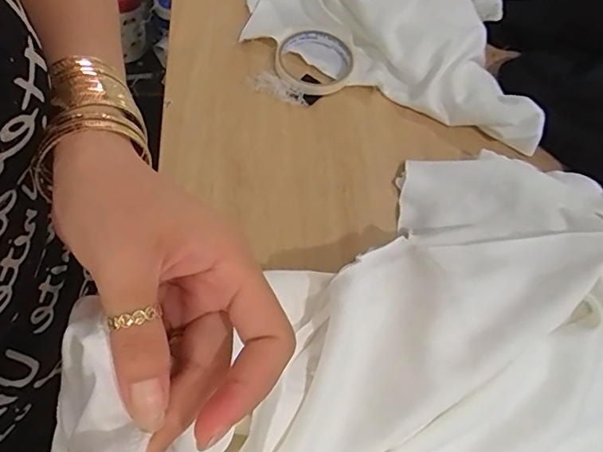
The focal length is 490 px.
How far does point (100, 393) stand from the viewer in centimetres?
16.9

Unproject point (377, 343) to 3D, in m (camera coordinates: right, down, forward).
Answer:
(0.049, 0.078, 0.346)

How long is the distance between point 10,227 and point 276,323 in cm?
19.2

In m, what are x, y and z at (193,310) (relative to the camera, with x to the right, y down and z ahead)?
(-0.043, 0.033, 0.188)

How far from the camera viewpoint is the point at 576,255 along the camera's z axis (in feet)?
1.399

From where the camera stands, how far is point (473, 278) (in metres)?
0.397

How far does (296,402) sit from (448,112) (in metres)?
0.368

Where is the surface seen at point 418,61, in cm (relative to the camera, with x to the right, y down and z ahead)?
(12.4, -18.0, 54.7)

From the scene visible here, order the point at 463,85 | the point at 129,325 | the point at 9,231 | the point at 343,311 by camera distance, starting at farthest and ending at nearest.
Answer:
the point at 463,85 > the point at 343,311 > the point at 9,231 > the point at 129,325

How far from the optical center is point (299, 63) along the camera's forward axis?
0.554 meters

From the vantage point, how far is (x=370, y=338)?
1.132 ft

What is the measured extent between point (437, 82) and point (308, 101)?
14.0cm

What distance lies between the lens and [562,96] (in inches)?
21.89

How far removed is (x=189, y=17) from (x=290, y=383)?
17.35 inches

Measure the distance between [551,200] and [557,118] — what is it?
115mm

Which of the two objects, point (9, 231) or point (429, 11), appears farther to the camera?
point (429, 11)

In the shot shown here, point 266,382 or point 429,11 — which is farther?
point 429,11

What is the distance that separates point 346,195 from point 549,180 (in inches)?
7.64

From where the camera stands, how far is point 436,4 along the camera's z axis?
1.851 ft

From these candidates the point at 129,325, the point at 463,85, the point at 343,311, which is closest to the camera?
the point at 129,325

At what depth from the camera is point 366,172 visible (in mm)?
507

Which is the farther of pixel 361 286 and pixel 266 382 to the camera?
pixel 361 286

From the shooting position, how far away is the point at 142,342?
6.40 inches
